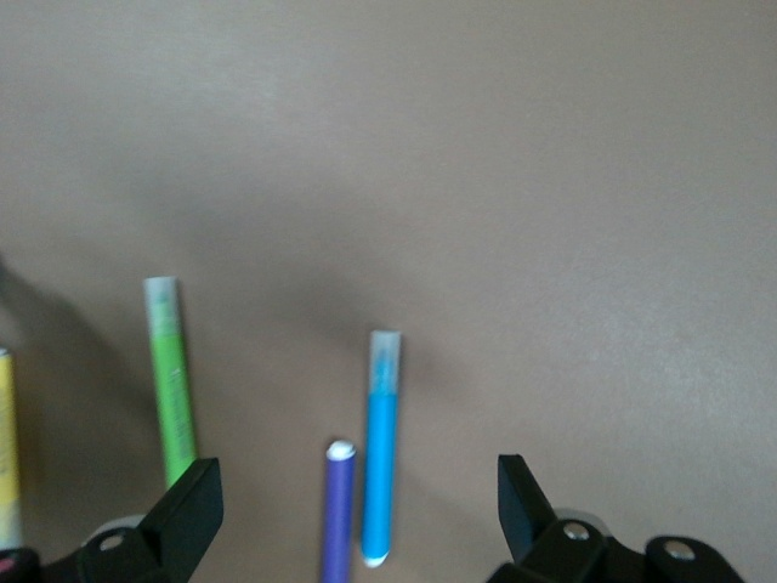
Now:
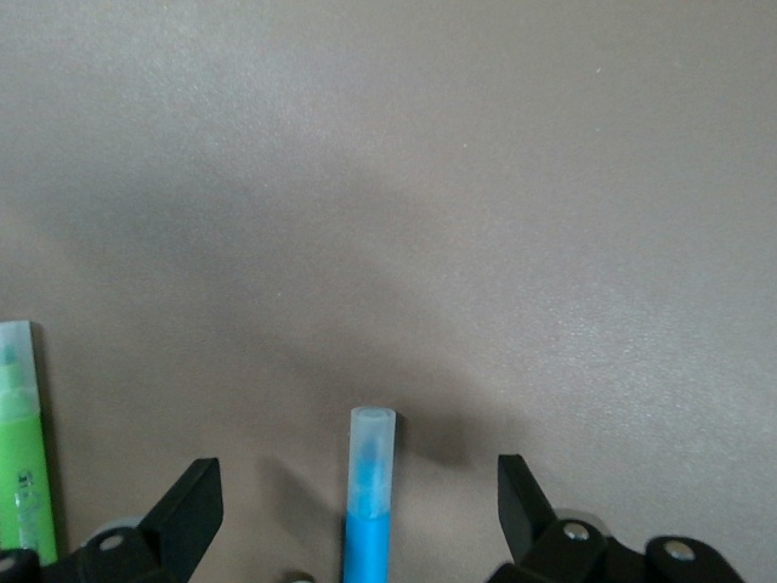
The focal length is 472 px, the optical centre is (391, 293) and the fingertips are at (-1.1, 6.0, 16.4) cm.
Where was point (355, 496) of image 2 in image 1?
[374, 382]
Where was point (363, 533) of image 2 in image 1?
[378, 406]
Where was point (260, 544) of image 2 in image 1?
[314, 416]
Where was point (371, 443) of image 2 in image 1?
[384, 350]
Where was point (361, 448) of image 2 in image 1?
[378, 353]
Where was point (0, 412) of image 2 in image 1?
[160, 332]
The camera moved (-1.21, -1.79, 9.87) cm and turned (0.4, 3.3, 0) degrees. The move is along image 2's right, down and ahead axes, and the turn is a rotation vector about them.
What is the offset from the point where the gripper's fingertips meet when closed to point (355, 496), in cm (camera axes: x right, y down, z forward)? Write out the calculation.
Match in image 1: (374, 382)
Lens distortion: small
Corrected for the turn = (374, 382) rotated by (-0.4, -3.3, 0) degrees = (347, 386)
Parallax in y = 386 - 496 = -110 px
Pixels from centre = 386 - 293 = 93 px
Depth = (focal length * move down - pixels from centre * move ahead) / parallax = (472 * (-1.79) - 93 * 9.87) / (-110) = (-844.88 - 917.91) / (-110) = -1762.79 / (-110) = 16.0 cm
Right of the camera = (x - centre x) * depth / focal length = (355 - 391) * 16.0 / 472 = -1.2 cm
Down from the camera = (y - centre y) * depth / focal length = (496 - 293) * 16.0 / 472 = 6.9 cm
From the fingertips = (right, down, depth) - fingertips = (-1.2, 6.9, 16.0) - (-1.1, 6.0, 16.4) = (-0.1, 0.9, -0.4) cm
Between the fingers? yes
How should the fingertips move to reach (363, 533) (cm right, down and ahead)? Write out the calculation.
Match in image 1: (378, 406)
Lens distortion: small
Corrected for the turn = (378, 406) rotated by (-0.4, -3.3, 0) degrees = (351, 410)
Parallax in y = 410 - 533 = -123 px
Pixels from centre = 410 - 293 = 117 px
Depth = (focal length * move down - pixels from centre * move ahead) / parallax = (472 * (-1.79) - 117 * 9.87) / (-123) = (-844.88 - 1154.79) / (-123) = -1999.67 / (-123) = 16.3 cm
Right of the camera = (x - centre x) * depth / focal length = (363 - 391) * 16.3 / 472 = -1.0 cm
Down from the camera = (y - centre y) * depth / focal length = (533 - 293) * 16.3 / 472 = 8.3 cm
From the fingertips = (right, down, depth) - fingertips = (-1.0, 8.3, 16.3) - (-1.1, 6.0, 16.4) = (0.1, 2.3, -0.1) cm
Between the fingers? no
